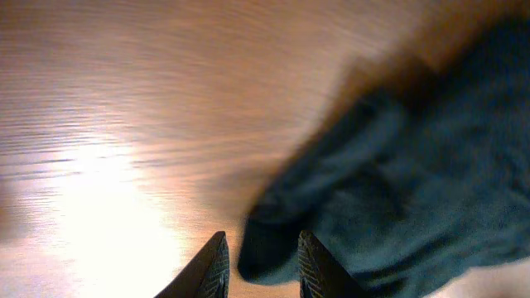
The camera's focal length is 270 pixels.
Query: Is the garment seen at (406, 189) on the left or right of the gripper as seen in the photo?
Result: right
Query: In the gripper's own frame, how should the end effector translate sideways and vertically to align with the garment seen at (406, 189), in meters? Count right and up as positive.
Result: [0.091, -0.027]
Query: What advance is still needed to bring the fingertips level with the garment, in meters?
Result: 0.073
